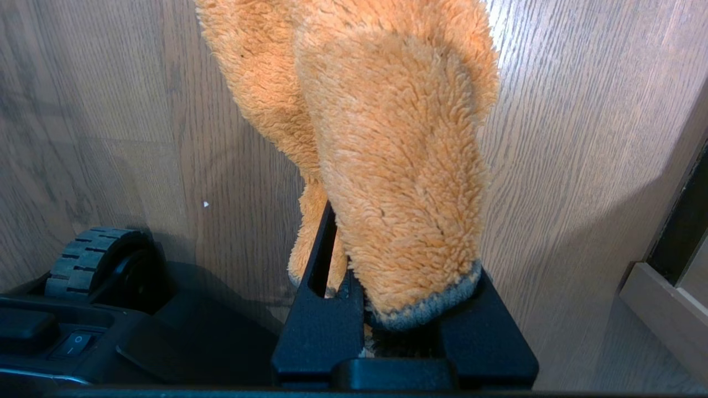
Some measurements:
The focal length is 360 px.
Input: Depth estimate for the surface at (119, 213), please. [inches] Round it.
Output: 19 in
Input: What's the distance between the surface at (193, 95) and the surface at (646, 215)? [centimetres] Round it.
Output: 52 cm
